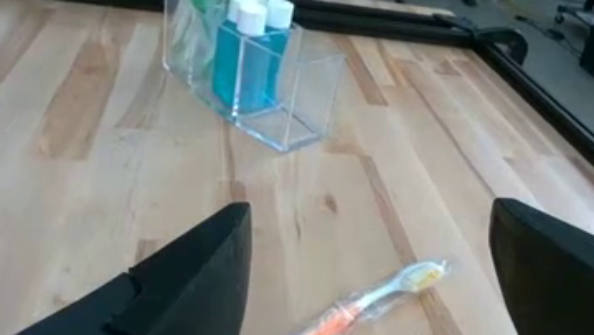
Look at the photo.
Q1. The point at column 345, row 302 — depth?
A1. 30.5cm

Q2. I want to know how far the point at column 510, row 157 is from the camera.
A2. 48.9cm

Q3. If I'm looking through this camera, how far away is the point at column 68, row 50?
A3. 53.4cm

Q4. What distance separates the point at column 109, row 289 from the camera?
A4. 7.3cm

Q5. Compared with the point at column 233, row 215, is the point at column 528, row 129 closer to the camera?
A5. No

Q6. I want to know how far the point at column 591, row 101 is from the camera.
A6. 291.8cm

Q7. Please determine how far apart the point at column 510, row 157 and the point at column 233, row 215 are.
A7. 44.2cm

Q8. Q: distance between the point at column 109, row 289 and the point at column 528, row 129?
A8. 54.8cm

